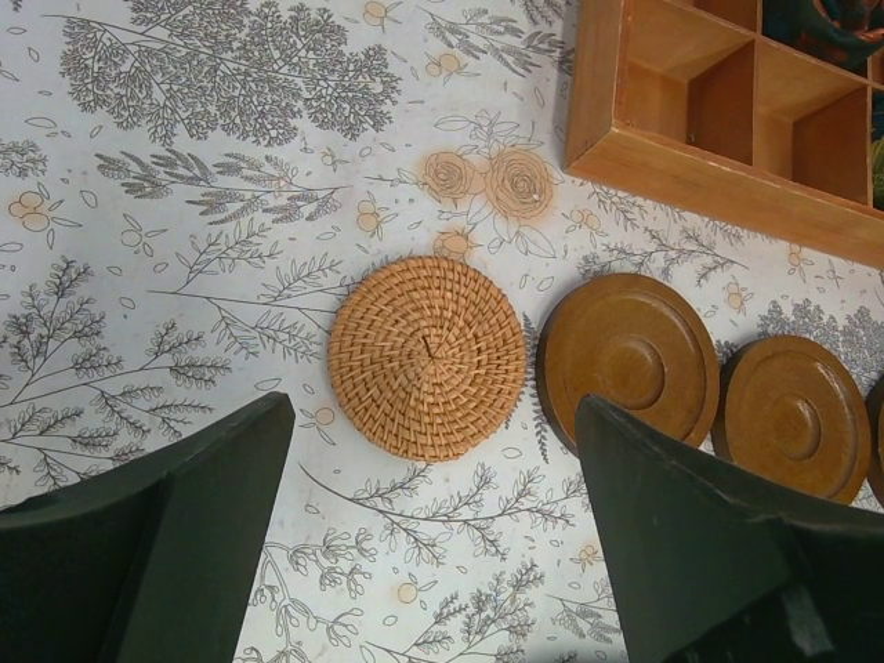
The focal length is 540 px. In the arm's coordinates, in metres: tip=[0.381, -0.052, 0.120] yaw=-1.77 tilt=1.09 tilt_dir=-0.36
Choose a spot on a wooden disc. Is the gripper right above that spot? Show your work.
Wooden disc: at (625, 341)
Where the gripper would land: (368, 420)
Gap right in the picture ≈ 0.139 m
Gap up in the picture ≈ 0.044 m
Picture right, in the arm's axes = (cos(yaw), sin(yaw)) = (cos(-1.77), sin(-1.77)) = (-0.198, -0.980)
Picture up, in the arm's axes = (-sin(yaw), cos(yaw)) = (0.980, -0.198)
Move = gap right * picture right + gap up * picture up = 0.139 * (-0.198, -0.980) + 0.044 * (0.980, -0.198) = (0.016, -0.145) m
Target = tip + move = (0.381, -0.052) + (0.016, -0.145) = (0.397, -0.197) m
Length of the move = sqrt(0.016^2 + (-0.145)^2) = 0.146 m
Lined up (within 0.02 m)? 0.146 >= 0.02, so no
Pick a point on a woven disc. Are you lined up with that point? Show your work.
Woven disc: at (428, 341)
Where the gripper would land: (368, 420)
Gap right in the picture ≈ 0.029 m
Gap up in the picture ≈ 0.038 m
Picture right, in the arm's axes = (cos(yaw), sin(yaw)) = (cos(-1.77), sin(-1.77)) = (-0.198, -0.980)
Picture up, in the arm's axes = (-sin(yaw), cos(yaw)) = (0.980, -0.198)
Move = gap right * picture right + gap up * picture up = 0.029 * (-0.198, -0.980) + 0.038 * (0.980, -0.198) = (0.031, -0.036) m
Target = tip + move = (0.381, -0.052) + (0.031, -0.036) = (0.412, -0.088) m
Length of the move = sqrt(0.031^2 + (-0.036)^2) = 0.048 m
Lined up (within 0.02 m)? 0.048 >= 0.02, so no
